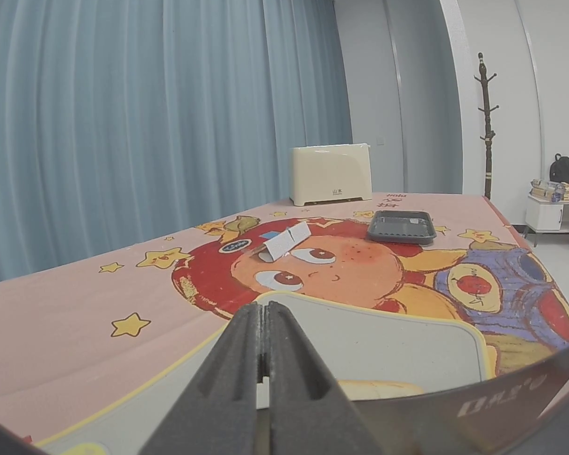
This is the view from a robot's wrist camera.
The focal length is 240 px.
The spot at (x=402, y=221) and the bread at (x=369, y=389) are 13.6in apart.
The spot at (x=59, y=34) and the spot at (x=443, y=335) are 46.3in apart.
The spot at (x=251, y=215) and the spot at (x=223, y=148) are 28.9in apart.
